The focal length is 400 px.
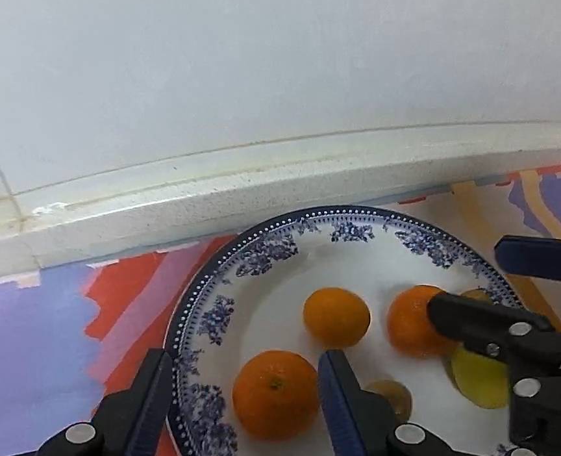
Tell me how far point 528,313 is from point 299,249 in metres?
0.156

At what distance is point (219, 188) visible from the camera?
9.46 inches

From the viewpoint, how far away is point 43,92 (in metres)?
0.171

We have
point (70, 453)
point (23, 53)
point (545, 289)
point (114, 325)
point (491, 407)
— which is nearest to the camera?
point (70, 453)

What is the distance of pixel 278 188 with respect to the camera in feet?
0.829

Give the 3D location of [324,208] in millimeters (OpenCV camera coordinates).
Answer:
(30, -13, 270)

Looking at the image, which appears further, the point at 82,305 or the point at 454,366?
the point at 82,305

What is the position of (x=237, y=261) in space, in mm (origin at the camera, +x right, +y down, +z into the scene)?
(-26, 20, 238)

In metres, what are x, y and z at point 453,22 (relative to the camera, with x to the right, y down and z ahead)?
(0.114, -0.134, 0.217)

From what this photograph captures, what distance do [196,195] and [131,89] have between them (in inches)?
2.99

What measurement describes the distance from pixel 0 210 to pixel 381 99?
0.253 m

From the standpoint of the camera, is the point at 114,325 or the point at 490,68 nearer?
the point at 114,325

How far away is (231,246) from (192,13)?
0.137 metres

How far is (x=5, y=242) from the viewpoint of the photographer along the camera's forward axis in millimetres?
206

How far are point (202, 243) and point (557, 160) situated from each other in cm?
35.4

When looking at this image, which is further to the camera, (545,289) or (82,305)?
(545,289)

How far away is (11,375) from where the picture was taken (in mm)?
181

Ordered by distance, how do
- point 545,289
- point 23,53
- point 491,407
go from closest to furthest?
1. point 23,53
2. point 491,407
3. point 545,289

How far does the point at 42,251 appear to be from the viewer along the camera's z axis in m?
0.220

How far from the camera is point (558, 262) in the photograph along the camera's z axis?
14.7 cm

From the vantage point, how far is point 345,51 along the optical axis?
0.705ft

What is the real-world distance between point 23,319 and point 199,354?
0.385 ft

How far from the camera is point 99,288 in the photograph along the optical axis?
0.227 meters
